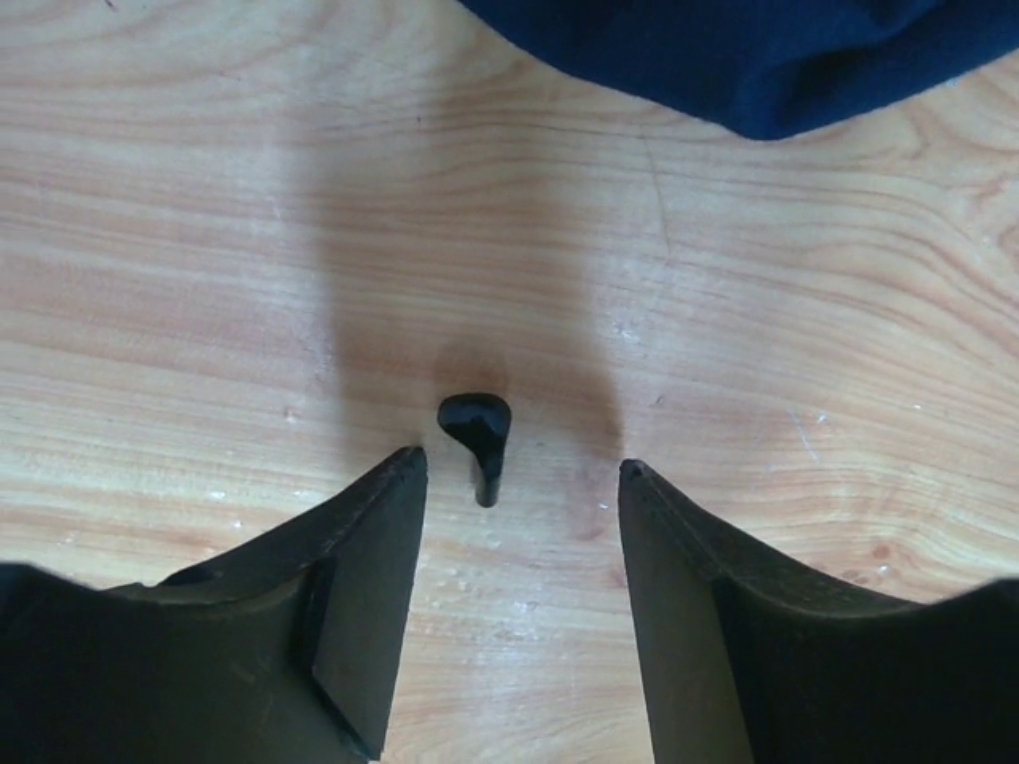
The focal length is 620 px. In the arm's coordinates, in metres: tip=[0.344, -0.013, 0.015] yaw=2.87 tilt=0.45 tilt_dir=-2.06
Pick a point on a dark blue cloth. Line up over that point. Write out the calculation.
Dark blue cloth: pixel (761, 67)
Spot straight below the gripper: (514, 456)
Offset right in the picture ≈ 0.026 m
Offset up in the picture ≈ 0.085 m
Picture right, in the arm's axes = (cos(yaw), sin(yaw)) = (cos(2.87), sin(2.87)) = (-0.963, 0.268)
Picture up, in the arm's axes = (-sin(yaw), cos(yaw)) = (-0.268, -0.963)
Move = offset right × picture right + offset up × picture up = 0.026 × (-0.963, 0.268) + 0.085 × (-0.268, -0.963) = (-0.048, -0.075) m
New position = tip + move = (0.344, -0.013) + (-0.048, -0.075) = (0.296, -0.088) m
Distance to move = √((-0.048)² + (-0.075)²) = 0.089 m
Lined up to begin with (within 0.02 m)? 0.089 ≥ 0.02, so no
